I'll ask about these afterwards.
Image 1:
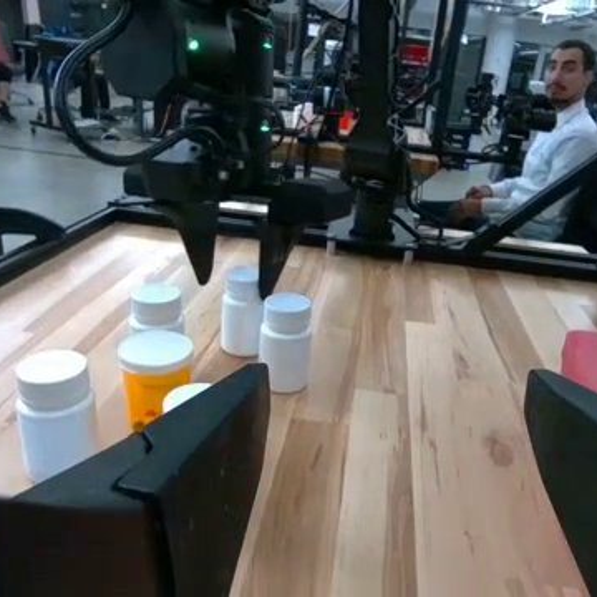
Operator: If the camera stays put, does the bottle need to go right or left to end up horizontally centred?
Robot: Right
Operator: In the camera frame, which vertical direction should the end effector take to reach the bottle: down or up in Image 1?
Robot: Down
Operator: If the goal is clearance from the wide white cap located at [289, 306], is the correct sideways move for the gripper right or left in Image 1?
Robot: Right
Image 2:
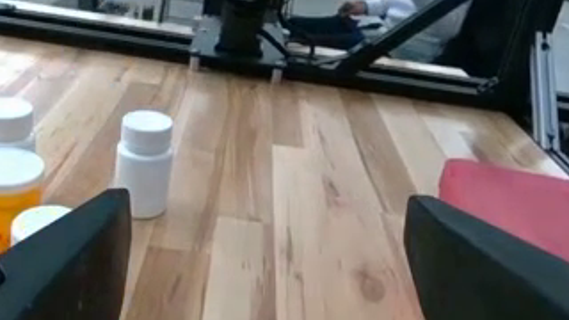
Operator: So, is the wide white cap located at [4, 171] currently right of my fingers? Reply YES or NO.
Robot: NO
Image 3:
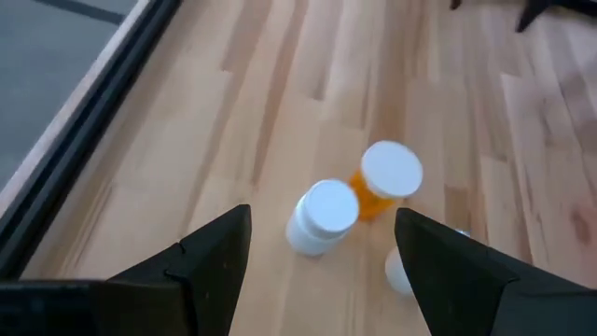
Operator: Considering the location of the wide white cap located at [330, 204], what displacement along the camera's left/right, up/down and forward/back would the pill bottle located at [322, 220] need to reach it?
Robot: Right 0.006 m, up 0.009 m, forward 0.005 m
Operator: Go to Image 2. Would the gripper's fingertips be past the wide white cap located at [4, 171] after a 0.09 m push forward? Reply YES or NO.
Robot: NO
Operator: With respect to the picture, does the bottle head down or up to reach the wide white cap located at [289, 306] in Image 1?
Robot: Up
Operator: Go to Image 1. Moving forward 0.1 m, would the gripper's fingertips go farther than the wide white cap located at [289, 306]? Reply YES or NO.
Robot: NO
